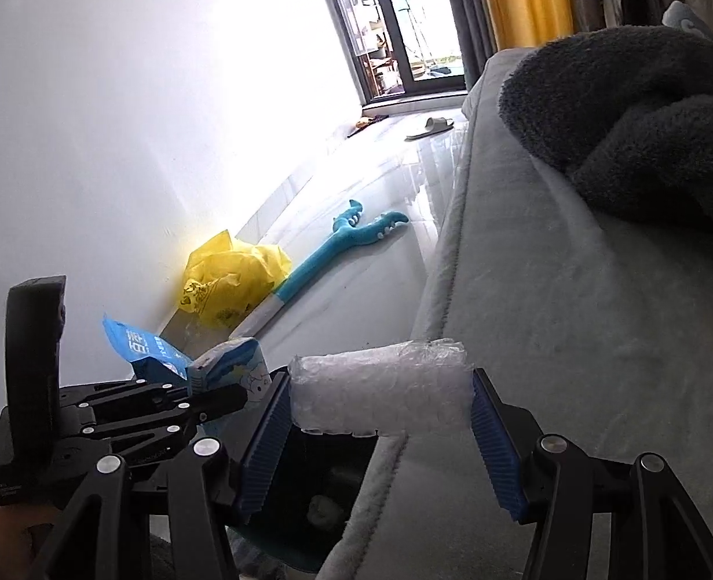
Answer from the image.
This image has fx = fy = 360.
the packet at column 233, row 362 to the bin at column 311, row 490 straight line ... 43.3 cm.
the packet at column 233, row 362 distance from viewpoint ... 22.0 cm.
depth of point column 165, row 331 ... 95.5 cm.
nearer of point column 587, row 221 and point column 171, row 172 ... Point column 587, row 221.
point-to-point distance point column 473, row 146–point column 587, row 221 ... 24.3 cm.
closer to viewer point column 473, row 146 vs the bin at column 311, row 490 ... Point column 473, row 146.
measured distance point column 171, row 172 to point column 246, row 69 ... 58.4 cm.
